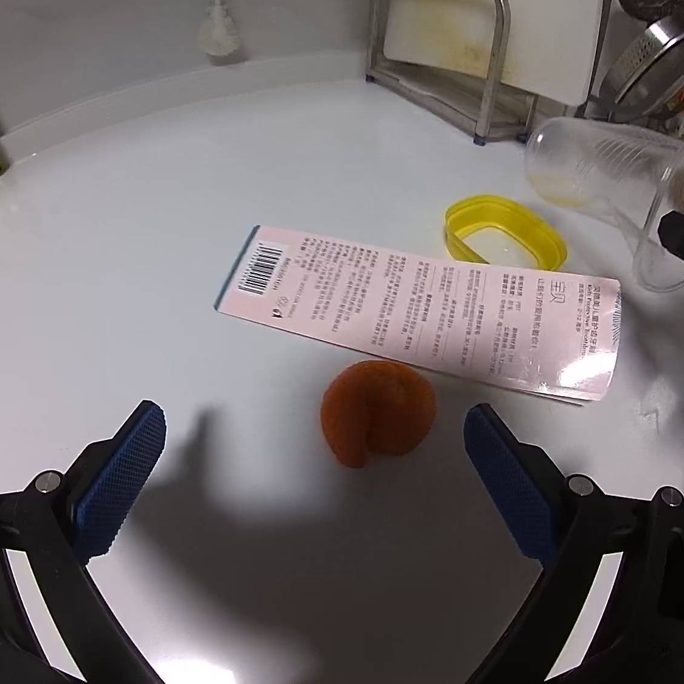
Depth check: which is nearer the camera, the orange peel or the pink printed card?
It's the orange peel.

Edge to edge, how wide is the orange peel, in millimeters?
Something like 43 millimetres.

